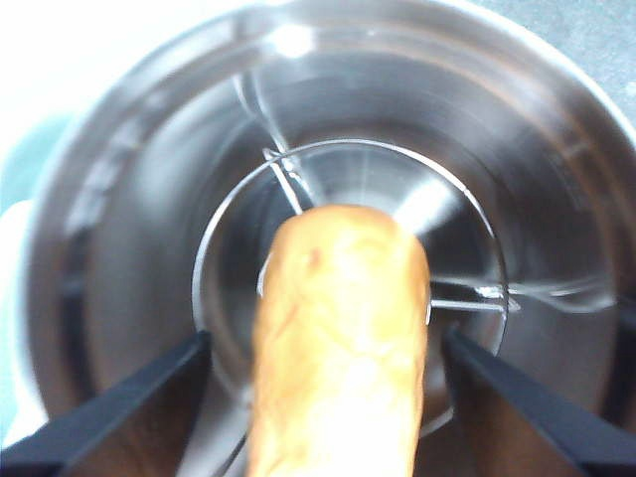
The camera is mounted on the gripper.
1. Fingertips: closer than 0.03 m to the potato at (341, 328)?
yes
